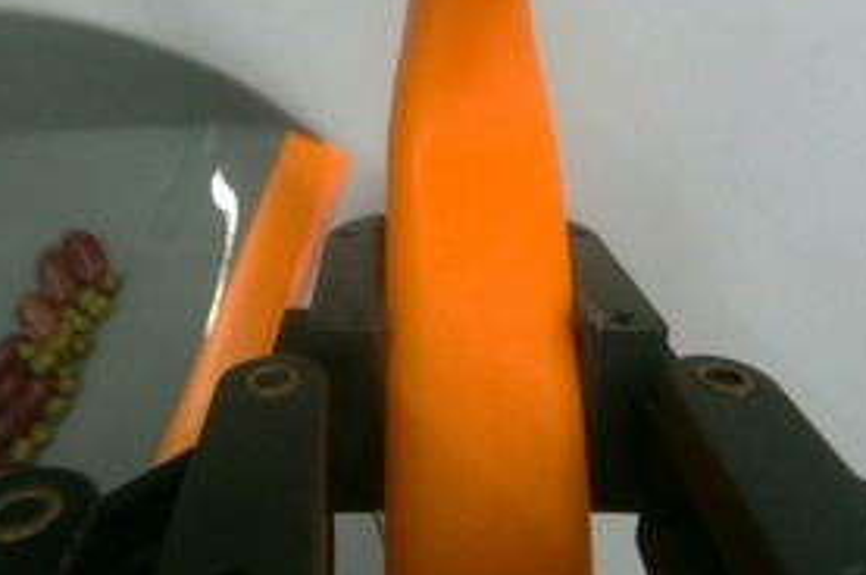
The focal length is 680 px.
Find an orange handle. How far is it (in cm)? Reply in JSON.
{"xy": [486, 507], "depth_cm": 7.2}
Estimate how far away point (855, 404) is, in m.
0.153
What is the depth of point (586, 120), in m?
0.185
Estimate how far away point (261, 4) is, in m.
0.202
